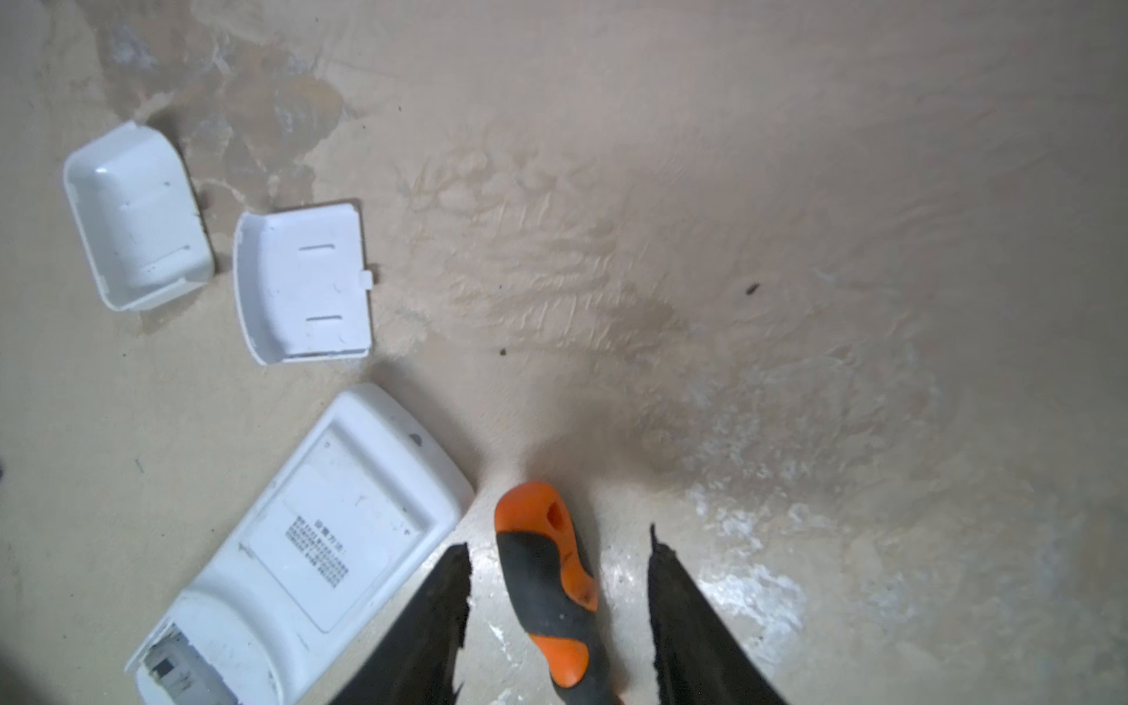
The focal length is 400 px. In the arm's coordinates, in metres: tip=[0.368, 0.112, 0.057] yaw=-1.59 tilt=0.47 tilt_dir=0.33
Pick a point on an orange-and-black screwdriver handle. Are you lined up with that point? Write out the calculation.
Orange-and-black screwdriver handle: pixel (550, 581)
Going straight down, the gripper lands at: (567, 527)
Error right in the image ≈ -0.004 m
Error up in the image ≈ -0.011 m
Image right, in the arm's axes = (cos(yaw), sin(yaw)) = (cos(-1.59), sin(-1.59)) = (-0.019, -1.000)
Image up, in the arm's axes = (-sin(yaw), cos(yaw)) = (1.000, -0.019)
Move = error right · image right + error up · image up = -0.004 · (-0.019, -1.000) + (-0.011) · (1.000, -0.019) = (-0.011, 0.004) m
Goal = tip + move = (0.368, 0.112) + (-0.011, 0.004) = (0.357, 0.116) m
Distance to move = √((-0.011)² + 0.004²) = 0.012 m
Lined up (within 0.02 m)? 0.012 < 0.02, so yes
